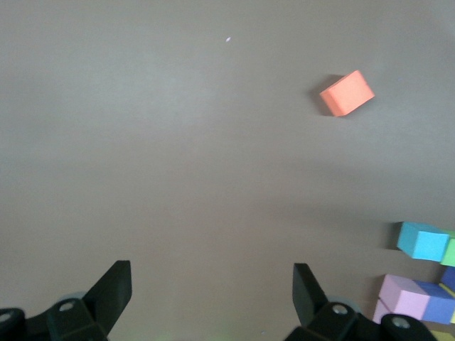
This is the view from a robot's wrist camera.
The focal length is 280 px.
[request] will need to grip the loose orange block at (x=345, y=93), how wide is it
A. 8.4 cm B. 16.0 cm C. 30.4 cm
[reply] A.
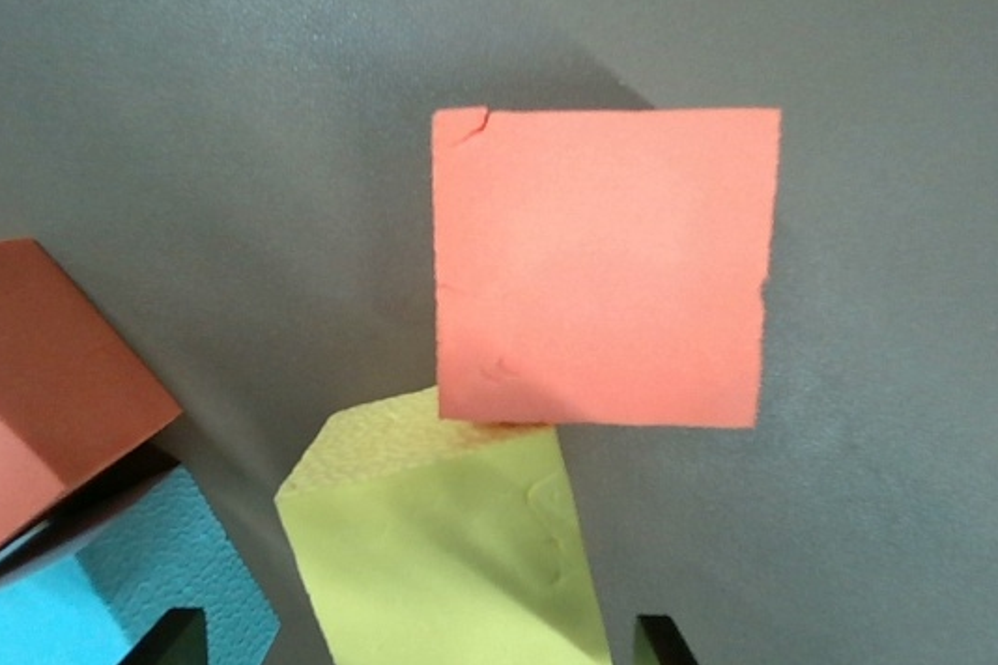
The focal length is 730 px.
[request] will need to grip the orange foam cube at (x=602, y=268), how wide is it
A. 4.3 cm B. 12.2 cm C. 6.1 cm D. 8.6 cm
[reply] C.
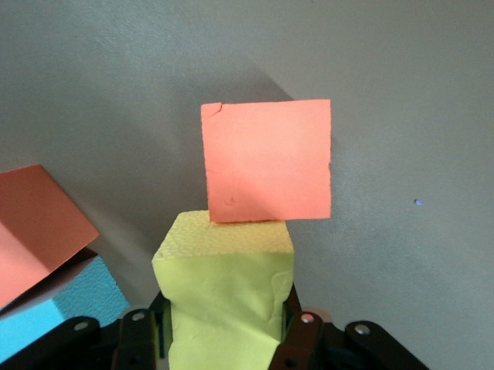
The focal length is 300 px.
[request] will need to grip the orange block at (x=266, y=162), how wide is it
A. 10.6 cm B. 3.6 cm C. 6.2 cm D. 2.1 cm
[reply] C.
